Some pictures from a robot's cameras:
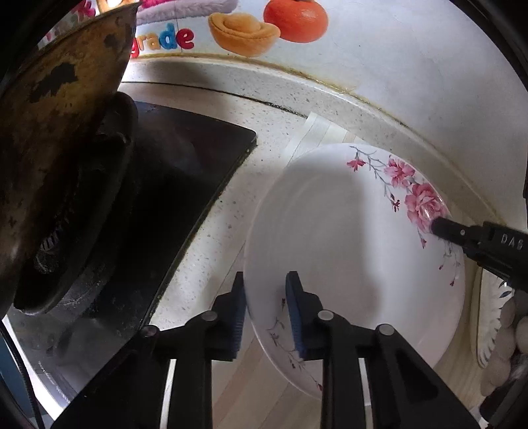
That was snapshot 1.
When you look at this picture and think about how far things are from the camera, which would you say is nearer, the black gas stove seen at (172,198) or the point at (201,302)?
the point at (201,302)

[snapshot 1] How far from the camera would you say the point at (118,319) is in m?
0.127 meters

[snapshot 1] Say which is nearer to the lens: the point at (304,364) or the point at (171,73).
the point at (304,364)

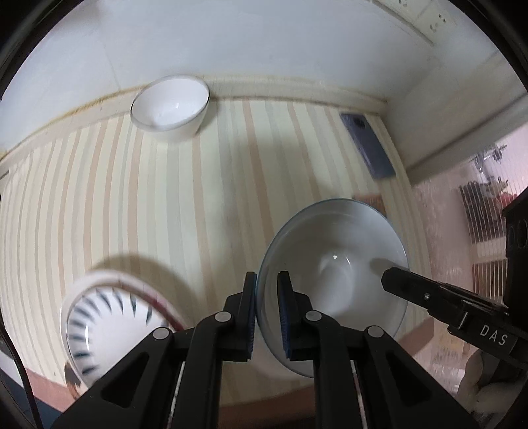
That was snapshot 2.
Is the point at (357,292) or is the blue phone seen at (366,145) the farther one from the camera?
the blue phone seen at (366,145)

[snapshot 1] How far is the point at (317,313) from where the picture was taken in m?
0.077 meters

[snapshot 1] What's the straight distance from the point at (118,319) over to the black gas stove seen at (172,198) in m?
0.122 meters

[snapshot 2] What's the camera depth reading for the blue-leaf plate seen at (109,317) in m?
0.167 meters

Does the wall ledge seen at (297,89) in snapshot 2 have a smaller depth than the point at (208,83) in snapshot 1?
no

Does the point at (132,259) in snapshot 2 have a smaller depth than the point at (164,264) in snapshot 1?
no

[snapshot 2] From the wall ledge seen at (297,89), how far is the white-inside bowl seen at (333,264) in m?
0.311 meters

